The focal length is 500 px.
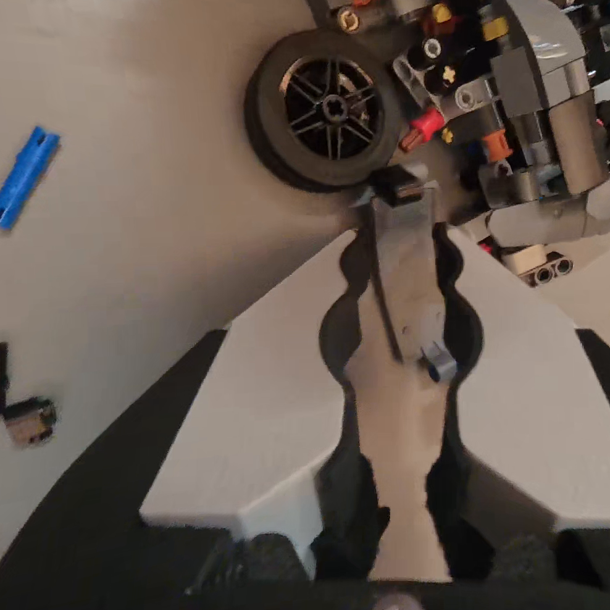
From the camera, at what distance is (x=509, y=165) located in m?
0.142

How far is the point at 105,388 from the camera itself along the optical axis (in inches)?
5.45

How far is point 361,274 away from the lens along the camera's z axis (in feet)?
0.393

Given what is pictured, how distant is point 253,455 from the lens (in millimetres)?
74

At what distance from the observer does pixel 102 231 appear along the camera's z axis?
13.5 cm

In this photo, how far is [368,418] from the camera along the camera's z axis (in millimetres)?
161

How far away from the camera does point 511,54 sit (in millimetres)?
113
